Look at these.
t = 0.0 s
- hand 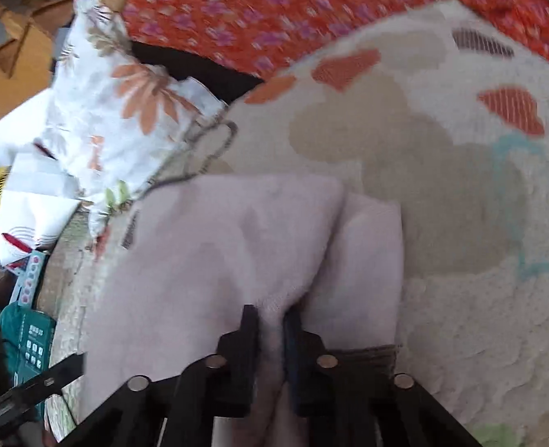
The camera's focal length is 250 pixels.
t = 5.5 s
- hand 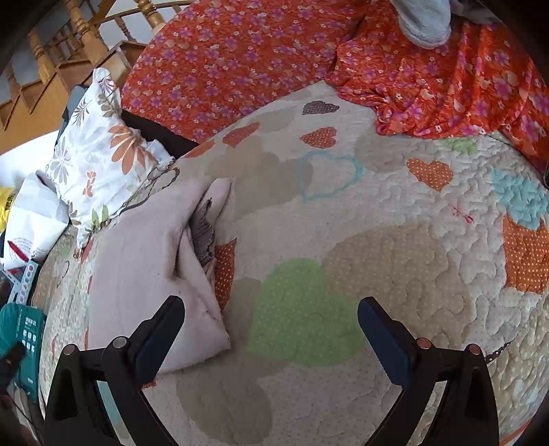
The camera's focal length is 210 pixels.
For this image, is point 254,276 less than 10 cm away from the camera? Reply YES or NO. NO.
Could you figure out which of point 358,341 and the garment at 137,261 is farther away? The garment at 137,261.
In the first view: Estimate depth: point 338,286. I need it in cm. Approx. 11.6 cm.
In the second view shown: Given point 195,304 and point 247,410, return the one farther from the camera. Point 195,304.
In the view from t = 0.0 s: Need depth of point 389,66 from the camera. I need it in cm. Approx. 18.9 cm.
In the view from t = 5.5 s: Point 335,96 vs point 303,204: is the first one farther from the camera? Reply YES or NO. YES.
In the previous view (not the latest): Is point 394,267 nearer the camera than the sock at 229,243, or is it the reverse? Point 394,267.
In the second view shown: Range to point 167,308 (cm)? Approx. 8.8 cm.
